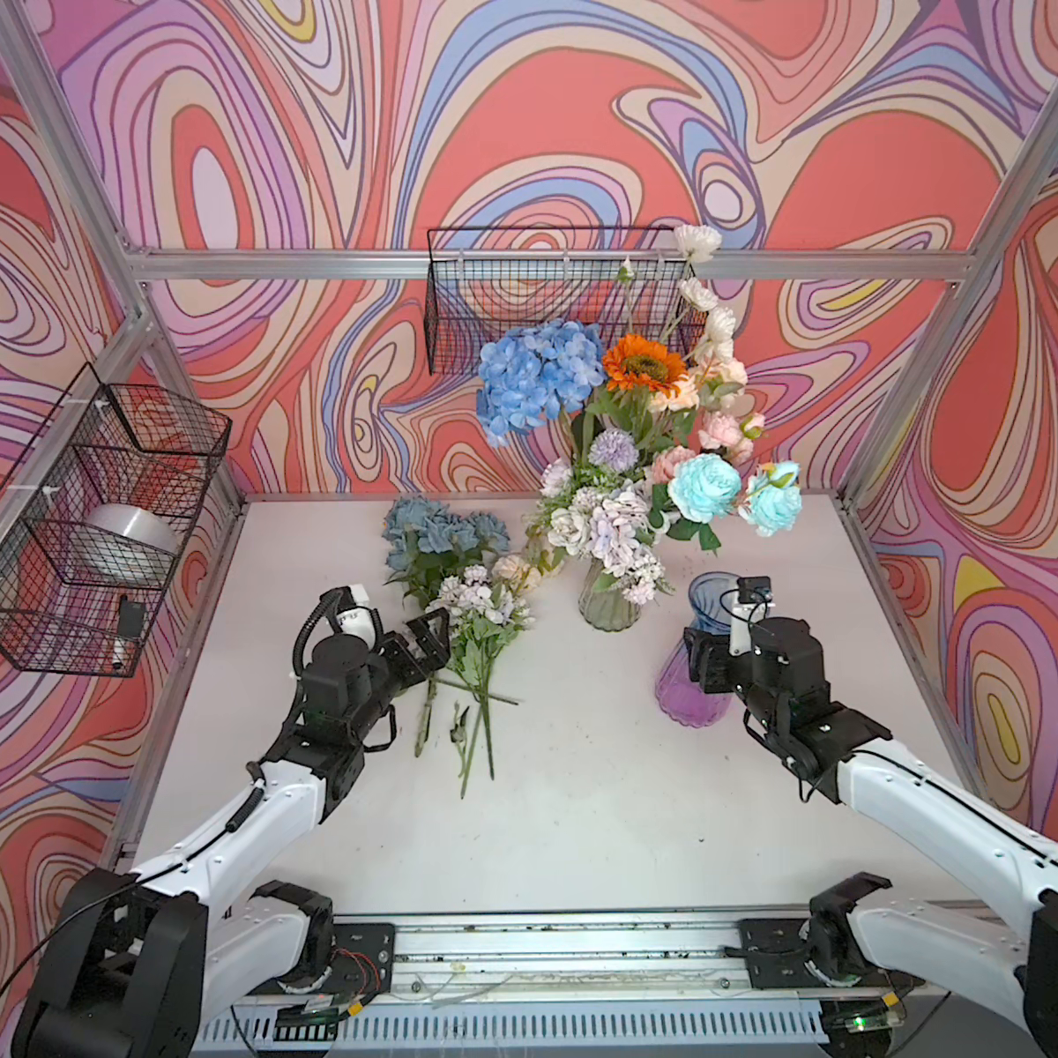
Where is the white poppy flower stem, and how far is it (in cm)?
(696, 241), 76.7 cm
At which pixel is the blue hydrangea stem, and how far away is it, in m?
(533, 374), 0.722 m
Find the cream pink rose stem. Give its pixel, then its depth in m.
(712, 383), 0.853 m
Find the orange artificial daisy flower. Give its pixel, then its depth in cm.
(634, 360), 77.1 cm
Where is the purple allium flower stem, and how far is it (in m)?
(613, 449), 0.822 m
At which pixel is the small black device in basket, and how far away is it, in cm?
(130, 619), 74.1 cm
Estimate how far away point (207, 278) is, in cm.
95.5
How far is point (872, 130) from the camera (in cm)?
82.8
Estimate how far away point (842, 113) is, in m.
0.817
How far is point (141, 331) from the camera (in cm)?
94.3
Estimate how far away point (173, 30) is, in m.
0.736
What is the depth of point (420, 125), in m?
0.826
